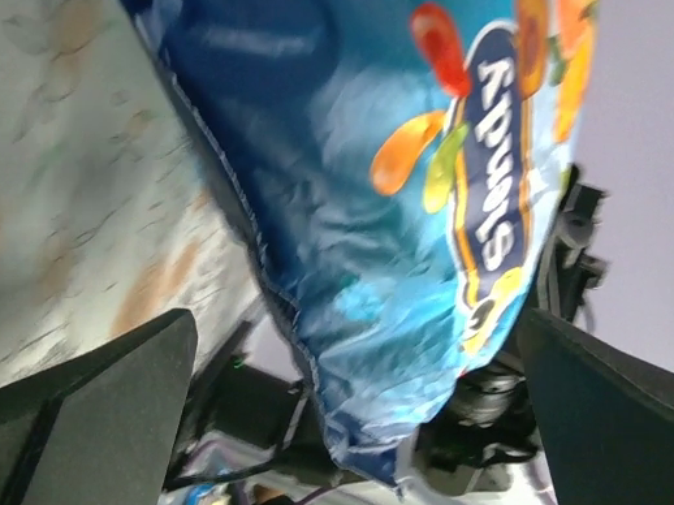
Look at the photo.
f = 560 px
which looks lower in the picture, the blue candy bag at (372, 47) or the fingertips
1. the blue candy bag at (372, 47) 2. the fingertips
2
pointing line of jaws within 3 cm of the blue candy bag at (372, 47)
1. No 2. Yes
1
